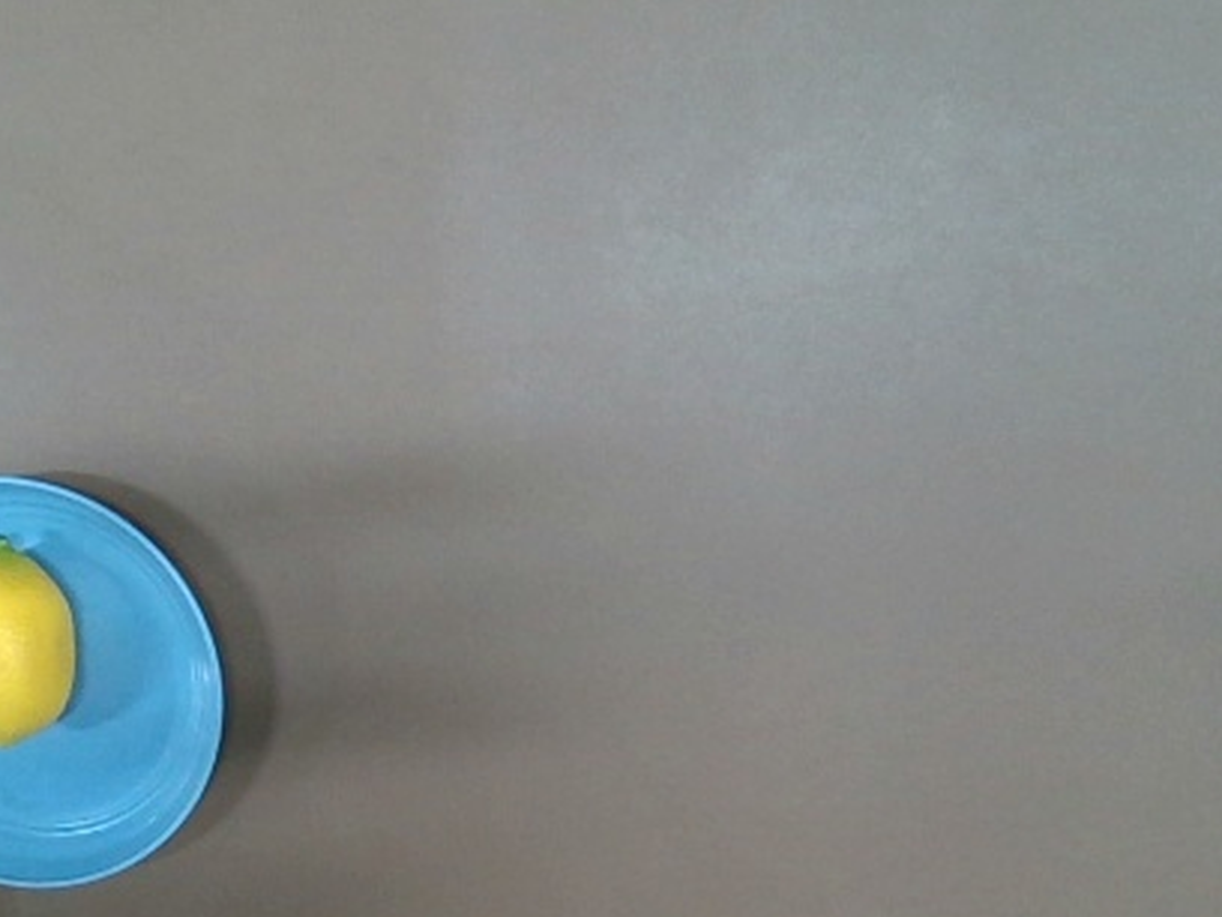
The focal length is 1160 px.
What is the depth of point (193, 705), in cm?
54.1
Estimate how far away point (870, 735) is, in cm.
53.3
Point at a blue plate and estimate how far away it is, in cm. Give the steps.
Location: (55, 810)
Edges: (17, 480), (17, 885)
Size in the image = 885 - 480 = 405 px
Actual size ≈ 19.5 cm
Depth = focal length · actual size / size in the image = 1160 · 19.5 / 405 = 55.9 cm
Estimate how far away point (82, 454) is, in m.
0.533
